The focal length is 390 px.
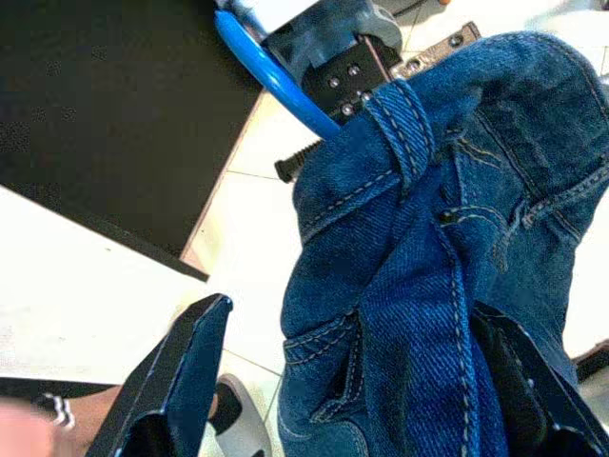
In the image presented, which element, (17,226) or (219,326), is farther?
(17,226)

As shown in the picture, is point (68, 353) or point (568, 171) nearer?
point (568, 171)

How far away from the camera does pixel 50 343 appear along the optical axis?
769 mm

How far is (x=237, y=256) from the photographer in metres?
1.114

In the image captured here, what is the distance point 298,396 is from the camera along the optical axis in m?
0.116

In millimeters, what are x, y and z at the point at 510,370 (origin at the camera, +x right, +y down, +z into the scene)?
(42, 30, 80)

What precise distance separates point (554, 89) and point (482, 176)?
3.8 centimetres

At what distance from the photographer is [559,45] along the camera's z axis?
0.110m

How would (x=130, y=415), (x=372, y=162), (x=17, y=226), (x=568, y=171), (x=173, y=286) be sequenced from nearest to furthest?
(x=130, y=415) → (x=372, y=162) → (x=568, y=171) → (x=17, y=226) → (x=173, y=286)

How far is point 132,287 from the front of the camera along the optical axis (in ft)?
3.010

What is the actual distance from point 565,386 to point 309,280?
0.210ft

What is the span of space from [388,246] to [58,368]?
0.915m

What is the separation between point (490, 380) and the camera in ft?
0.273

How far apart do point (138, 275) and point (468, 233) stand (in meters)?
0.950

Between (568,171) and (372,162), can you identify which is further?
(568,171)

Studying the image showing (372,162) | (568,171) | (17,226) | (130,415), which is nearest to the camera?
(130,415)

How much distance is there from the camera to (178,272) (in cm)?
102.5

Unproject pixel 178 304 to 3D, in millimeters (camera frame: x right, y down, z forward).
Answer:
(-354, 207, 1041)

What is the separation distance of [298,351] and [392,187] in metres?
0.053

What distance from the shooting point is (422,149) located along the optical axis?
0.315 feet

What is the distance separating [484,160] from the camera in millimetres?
114

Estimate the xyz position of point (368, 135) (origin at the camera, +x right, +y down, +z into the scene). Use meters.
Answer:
(0.015, -0.023, 0.096)

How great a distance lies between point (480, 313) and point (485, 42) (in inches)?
2.86
